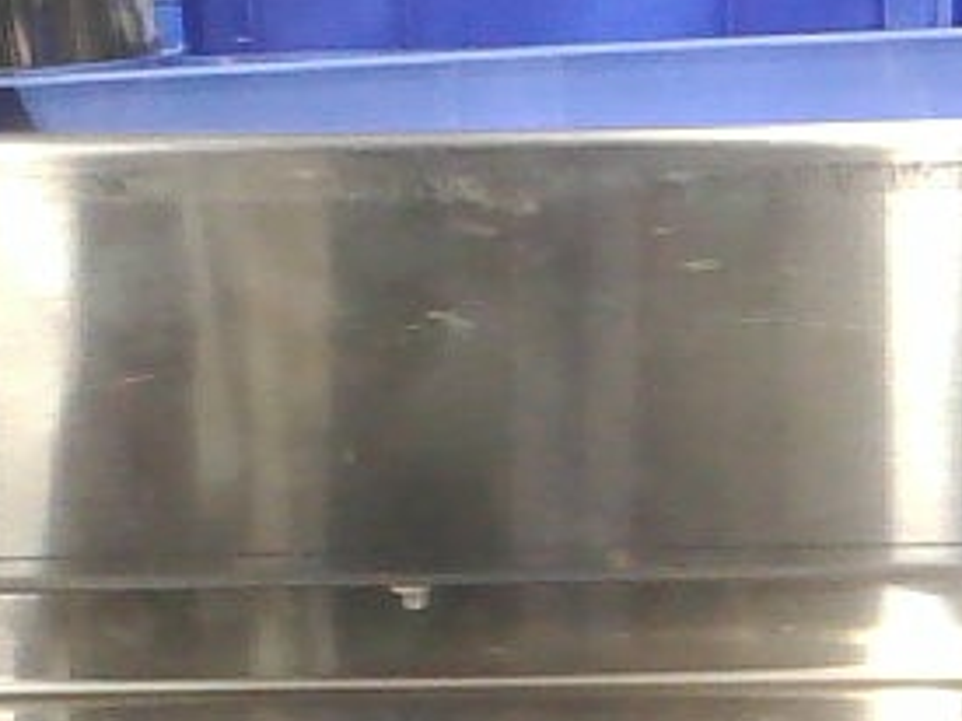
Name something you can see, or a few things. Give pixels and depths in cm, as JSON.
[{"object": "blue plastic tray", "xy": [834, 78], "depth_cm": 49.1}]
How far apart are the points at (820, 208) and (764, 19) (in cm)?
51.7
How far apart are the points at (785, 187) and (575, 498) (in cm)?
5.6
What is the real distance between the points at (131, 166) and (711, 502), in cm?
9.9
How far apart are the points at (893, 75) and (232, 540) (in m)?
0.297
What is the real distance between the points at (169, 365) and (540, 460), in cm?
5.7
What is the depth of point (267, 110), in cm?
49.4
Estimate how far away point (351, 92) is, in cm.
49.4
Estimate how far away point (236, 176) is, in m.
0.251
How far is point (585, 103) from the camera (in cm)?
49.5
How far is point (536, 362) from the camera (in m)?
0.258
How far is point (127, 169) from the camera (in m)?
0.251
